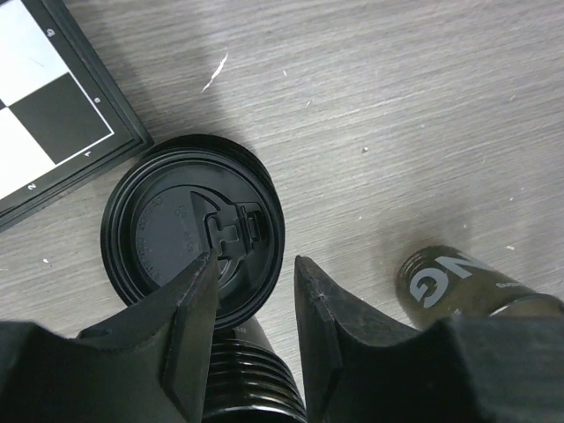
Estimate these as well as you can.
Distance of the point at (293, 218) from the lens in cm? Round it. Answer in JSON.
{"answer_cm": 27}
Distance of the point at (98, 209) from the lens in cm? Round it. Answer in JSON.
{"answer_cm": 23}
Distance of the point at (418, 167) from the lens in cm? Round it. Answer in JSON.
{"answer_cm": 29}
